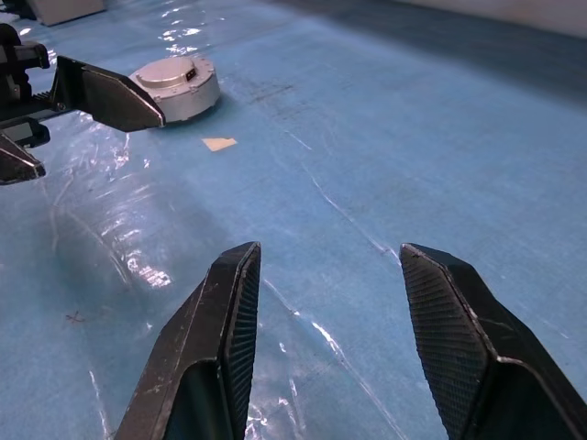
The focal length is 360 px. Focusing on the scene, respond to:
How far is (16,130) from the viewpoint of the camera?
0.580 feet

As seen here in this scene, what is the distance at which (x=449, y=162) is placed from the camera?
0.273 metres

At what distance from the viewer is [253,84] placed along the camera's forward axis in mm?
404

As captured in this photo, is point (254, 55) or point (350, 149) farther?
point (254, 55)

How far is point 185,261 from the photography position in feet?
0.766

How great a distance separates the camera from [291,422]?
16.2cm

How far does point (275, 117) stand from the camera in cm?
35.0

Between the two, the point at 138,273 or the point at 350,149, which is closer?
the point at 138,273

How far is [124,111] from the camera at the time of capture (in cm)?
18.0

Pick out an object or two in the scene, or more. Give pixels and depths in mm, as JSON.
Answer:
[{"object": "round silver motor housing", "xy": [173, 87], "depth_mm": 346}, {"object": "small pale scrap", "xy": [218, 143], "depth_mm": 328}]

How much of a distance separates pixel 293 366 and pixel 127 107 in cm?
15.1

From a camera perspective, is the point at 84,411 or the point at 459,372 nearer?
the point at 459,372

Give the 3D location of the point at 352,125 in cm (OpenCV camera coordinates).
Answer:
(5.8, -8.6, 32.5)

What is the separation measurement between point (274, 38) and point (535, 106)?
1.099ft

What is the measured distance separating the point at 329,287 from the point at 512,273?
102 millimetres

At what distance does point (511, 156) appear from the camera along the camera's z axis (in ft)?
0.886

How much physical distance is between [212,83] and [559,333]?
33.7 cm

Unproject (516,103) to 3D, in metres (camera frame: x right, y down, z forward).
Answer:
(0.204, -0.105, 0.319)
